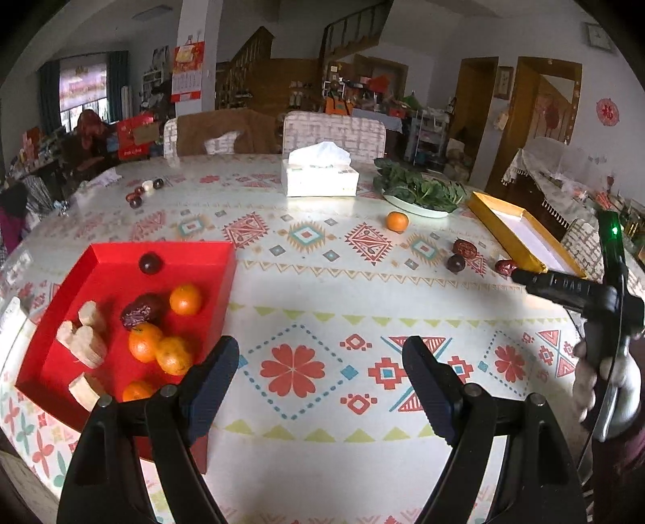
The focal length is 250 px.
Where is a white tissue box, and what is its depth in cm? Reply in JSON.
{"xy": [301, 181], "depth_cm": 41.8}
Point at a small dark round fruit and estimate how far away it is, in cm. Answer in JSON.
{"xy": [151, 264], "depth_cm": 24.2}
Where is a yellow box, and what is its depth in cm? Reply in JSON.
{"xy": [482, 204], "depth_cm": 47.4}
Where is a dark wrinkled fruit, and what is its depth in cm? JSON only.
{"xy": [146, 308], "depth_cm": 18.8}
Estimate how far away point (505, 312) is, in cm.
27.0
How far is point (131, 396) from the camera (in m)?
0.123
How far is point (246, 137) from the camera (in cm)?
79.2
